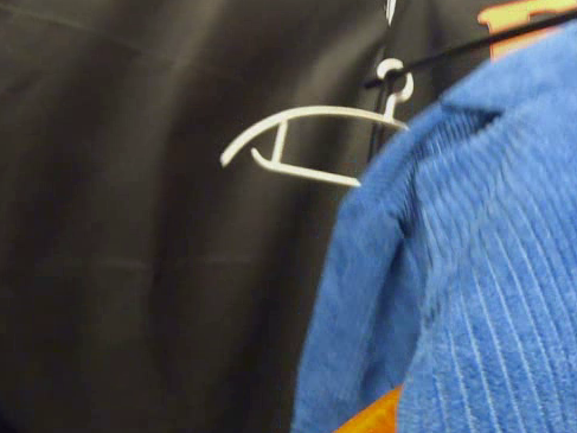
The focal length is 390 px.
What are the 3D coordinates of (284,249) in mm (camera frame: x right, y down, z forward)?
(-10, 78, 803)

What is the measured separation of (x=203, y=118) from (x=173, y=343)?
1.424ft

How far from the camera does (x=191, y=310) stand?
0.652m

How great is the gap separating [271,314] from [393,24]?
956 millimetres

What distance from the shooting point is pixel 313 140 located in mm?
856

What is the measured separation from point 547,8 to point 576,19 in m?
0.644

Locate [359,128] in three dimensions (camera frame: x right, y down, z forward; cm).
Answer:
(18.2, -26.3, 97.3)

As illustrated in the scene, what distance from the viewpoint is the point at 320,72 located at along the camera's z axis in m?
0.847

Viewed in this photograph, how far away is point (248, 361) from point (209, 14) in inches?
28.98

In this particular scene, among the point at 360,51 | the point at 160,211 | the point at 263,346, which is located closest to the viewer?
the point at 160,211

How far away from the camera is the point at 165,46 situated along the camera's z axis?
57.4cm

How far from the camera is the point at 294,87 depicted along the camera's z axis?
2.616ft

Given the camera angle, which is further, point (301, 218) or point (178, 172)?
point (301, 218)

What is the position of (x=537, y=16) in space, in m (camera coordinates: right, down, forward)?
(0.532, -0.545, 0.626)

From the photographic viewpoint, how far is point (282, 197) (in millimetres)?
799

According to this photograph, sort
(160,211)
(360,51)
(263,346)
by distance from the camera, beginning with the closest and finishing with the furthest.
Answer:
(160,211)
(263,346)
(360,51)

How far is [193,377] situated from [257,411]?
19.4cm

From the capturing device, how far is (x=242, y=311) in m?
0.727

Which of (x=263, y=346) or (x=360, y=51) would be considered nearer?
(x=263, y=346)

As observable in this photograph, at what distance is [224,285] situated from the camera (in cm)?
70.3

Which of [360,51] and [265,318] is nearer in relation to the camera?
[265,318]

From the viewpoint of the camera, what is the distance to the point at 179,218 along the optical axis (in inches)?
25.12

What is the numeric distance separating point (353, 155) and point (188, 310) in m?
0.595
